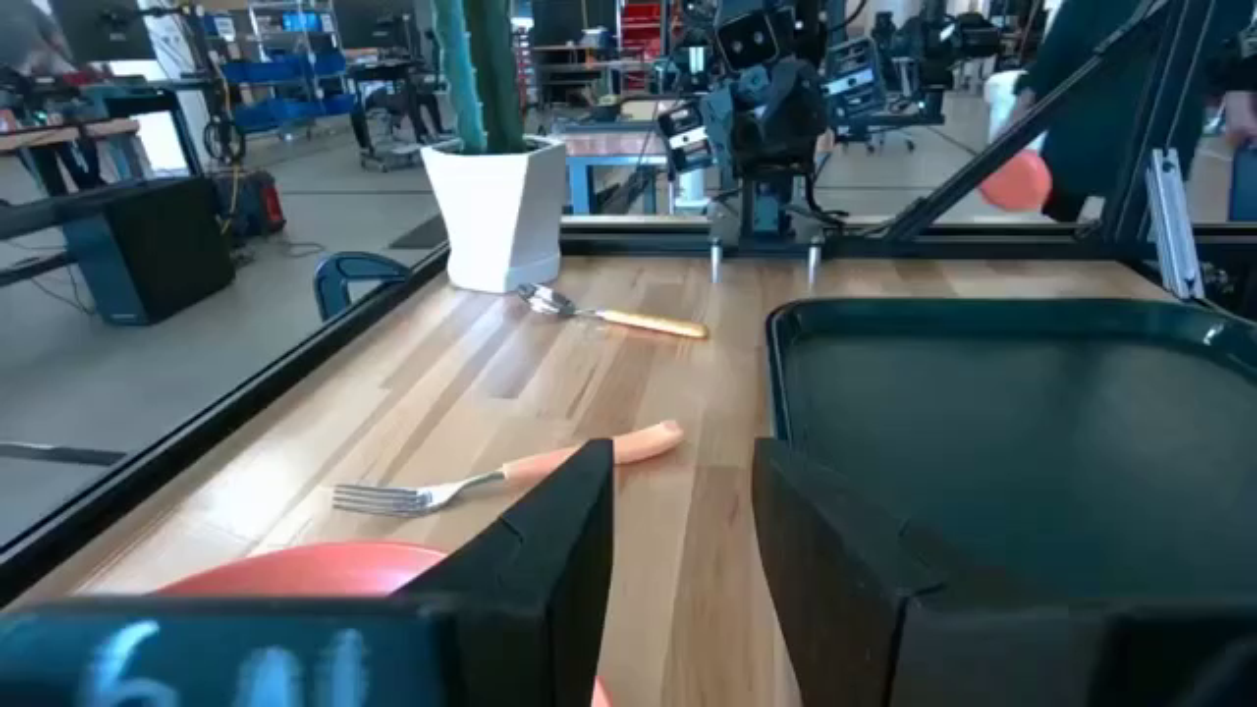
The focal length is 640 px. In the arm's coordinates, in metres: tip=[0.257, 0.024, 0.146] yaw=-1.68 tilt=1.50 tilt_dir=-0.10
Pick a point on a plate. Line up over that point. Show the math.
Plate: pixel (297, 576)
Going straight down, the gripper lands: below the picture
Error right in the picture ~ -0.166 m
Error up in the picture ~ 0.122 m
Picture right, in the arm's axes = (cos(yaw), sin(yaw)) = (cos(-1.68), sin(-1.68)) = (-0.109, -0.994)
Picture up, in the arm's axes = (-sin(yaw), cos(yaw)) = (0.994, -0.109)
Move = error right * picture right + error up * picture up = -0.166 * (-0.109, -0.994) + 0.122 * (0.994, -0.109) = (0.139, 0.152) m
Goal = tip + move = (0.257, 0.024) + (0.139, 0.152) = (0.396, 0.176) m
Distance to move = sqrt(0.139**2 + 0.152**2) = 0.206 m
Lined up before moving (within 0.02 m)? 0.206 >= 0.02, so no
